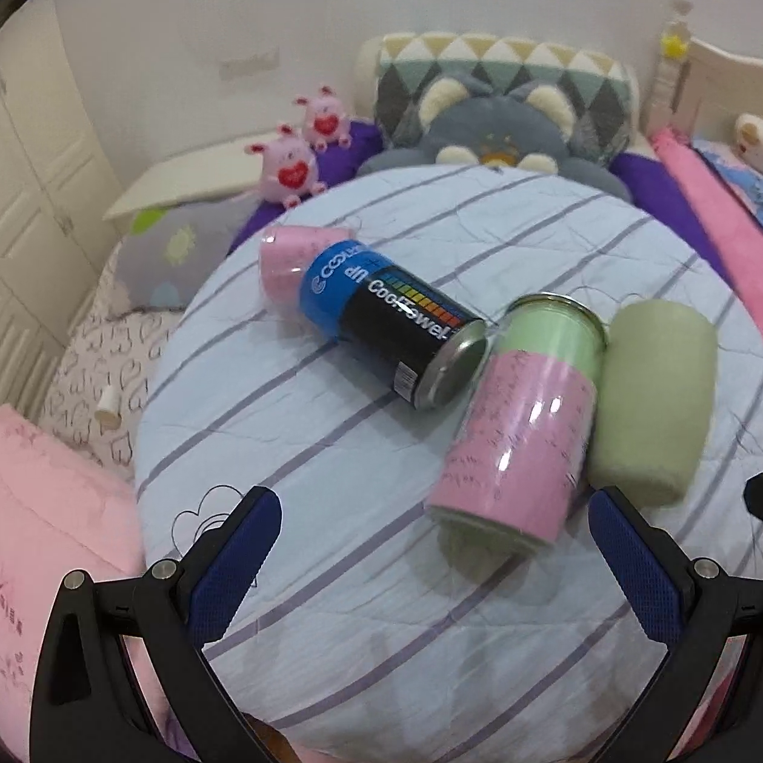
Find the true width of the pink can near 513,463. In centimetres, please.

6.0

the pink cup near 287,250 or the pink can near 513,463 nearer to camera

pink can

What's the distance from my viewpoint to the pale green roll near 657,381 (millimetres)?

166

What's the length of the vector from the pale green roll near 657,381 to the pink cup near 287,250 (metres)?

0.237

